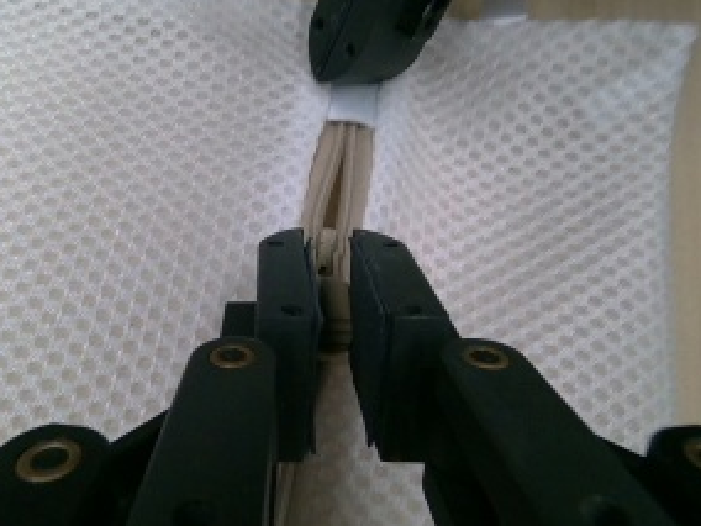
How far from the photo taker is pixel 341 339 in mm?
93

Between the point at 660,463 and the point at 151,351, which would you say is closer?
the point at 660,463

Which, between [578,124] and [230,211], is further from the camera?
[578,124]

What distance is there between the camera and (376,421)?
0.245ft

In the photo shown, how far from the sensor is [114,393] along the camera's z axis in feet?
0.341

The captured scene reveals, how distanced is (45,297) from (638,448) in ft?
0.430

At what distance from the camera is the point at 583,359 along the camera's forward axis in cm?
12.7

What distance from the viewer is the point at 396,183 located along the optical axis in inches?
5.23

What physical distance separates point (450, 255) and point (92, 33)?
0.108 metres

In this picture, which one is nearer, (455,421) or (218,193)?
(455,421)

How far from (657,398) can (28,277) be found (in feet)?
0.467

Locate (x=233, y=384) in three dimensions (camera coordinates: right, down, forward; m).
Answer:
(-0.013, 0.014, 0.059)

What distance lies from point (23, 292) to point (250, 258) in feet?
0.163

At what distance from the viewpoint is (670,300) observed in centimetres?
13.7

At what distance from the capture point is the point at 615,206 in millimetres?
143

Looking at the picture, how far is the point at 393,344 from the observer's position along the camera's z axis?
2.72 inches

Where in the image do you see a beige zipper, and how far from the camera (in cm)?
(336,186), 12.9 cm

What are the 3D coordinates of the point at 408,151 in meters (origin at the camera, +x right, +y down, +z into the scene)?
(0.014, -0.028, 0.137)
